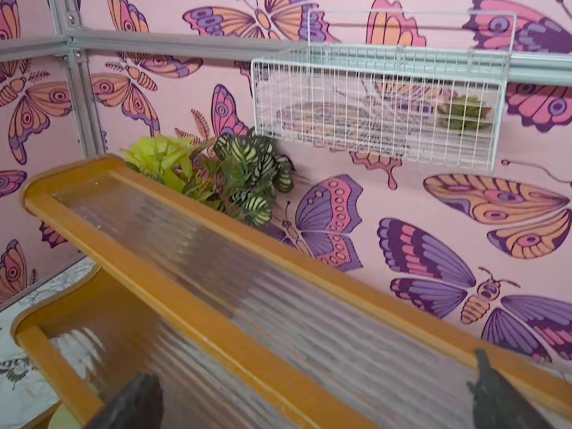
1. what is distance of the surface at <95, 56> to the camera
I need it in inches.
About 31.6 inches
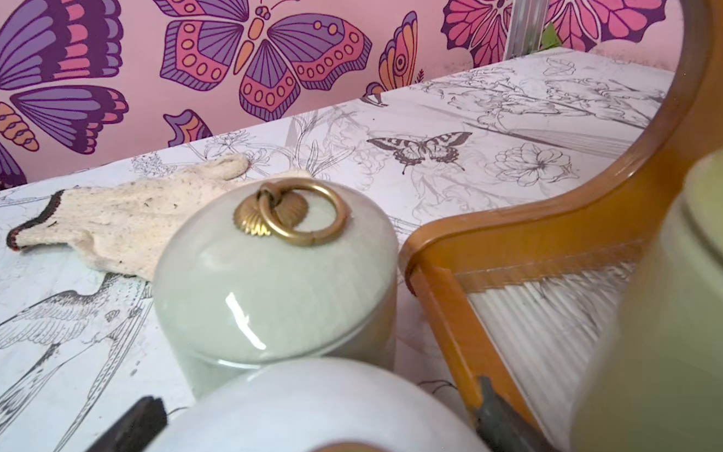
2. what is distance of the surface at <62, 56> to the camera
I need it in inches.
About 13.1 inches
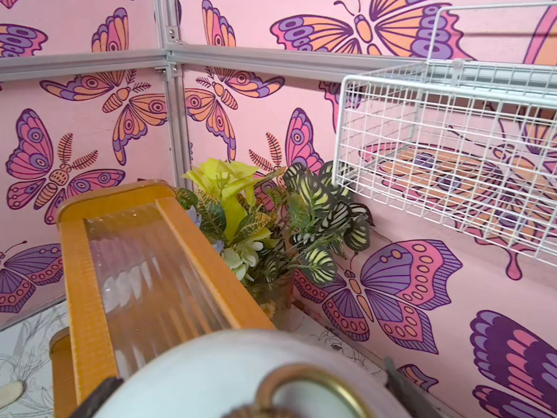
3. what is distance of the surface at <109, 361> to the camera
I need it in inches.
About 6.4 inches
